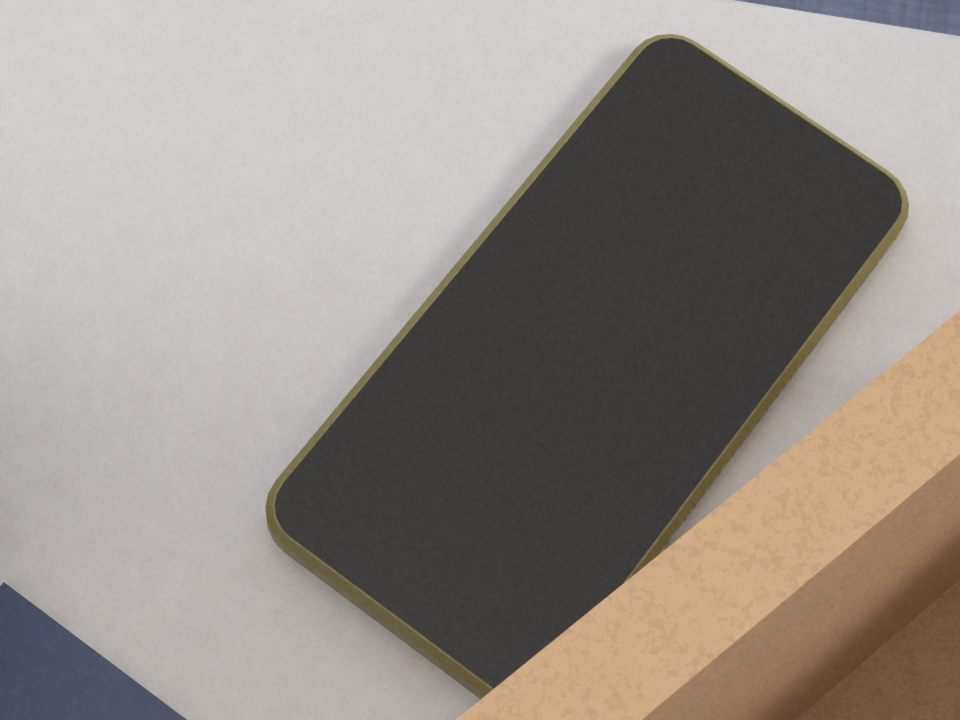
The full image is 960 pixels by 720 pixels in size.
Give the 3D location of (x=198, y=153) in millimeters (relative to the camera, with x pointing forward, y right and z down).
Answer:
(528, -63, -47)

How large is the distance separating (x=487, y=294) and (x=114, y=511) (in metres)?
0.093

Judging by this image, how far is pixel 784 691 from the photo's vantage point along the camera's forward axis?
15.38 inches

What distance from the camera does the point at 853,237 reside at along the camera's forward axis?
520 mm

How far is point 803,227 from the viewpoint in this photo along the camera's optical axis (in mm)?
520

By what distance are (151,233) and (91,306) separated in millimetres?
22

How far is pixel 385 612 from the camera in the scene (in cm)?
48.3

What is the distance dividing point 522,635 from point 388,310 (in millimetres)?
81

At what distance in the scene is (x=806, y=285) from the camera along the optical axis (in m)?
0.515

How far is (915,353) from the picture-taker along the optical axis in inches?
11.01

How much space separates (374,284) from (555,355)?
4.5 cm

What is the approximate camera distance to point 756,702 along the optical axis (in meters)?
0.365

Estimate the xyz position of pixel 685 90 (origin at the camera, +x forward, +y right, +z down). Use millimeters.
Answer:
(531, 47, -61)

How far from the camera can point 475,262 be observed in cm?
51.3

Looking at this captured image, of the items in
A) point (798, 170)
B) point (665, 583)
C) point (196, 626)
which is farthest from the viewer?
point (798, 170)

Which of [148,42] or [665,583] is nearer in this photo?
[665,583]
